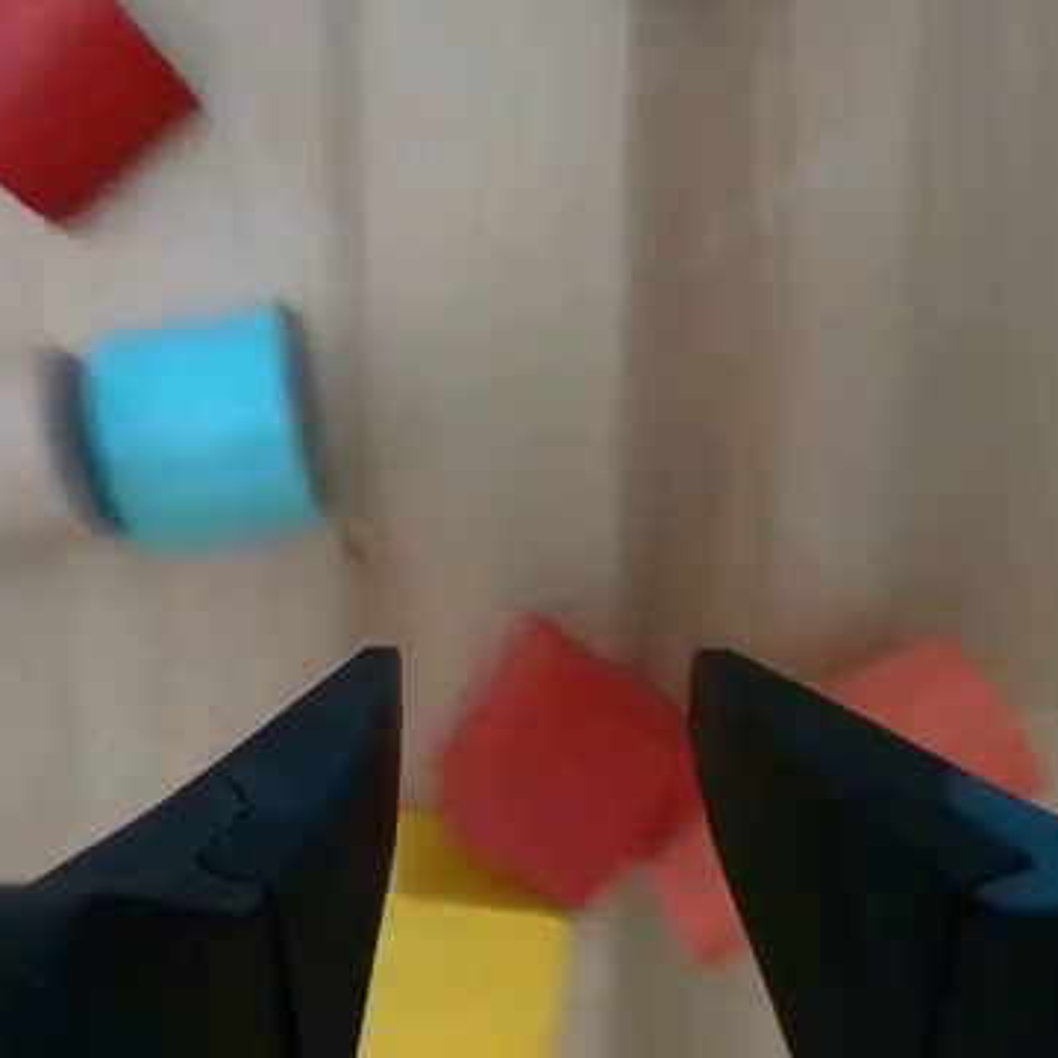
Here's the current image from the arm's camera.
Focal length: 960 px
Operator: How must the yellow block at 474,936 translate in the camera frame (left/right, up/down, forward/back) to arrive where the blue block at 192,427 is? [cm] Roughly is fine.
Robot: Left: 4 cm, then up: 7 cm, then back: 0 cm.
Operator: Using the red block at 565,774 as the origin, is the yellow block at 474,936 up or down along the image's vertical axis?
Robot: Down.
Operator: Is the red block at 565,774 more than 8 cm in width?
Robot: No.
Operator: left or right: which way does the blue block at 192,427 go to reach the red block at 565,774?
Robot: Right.
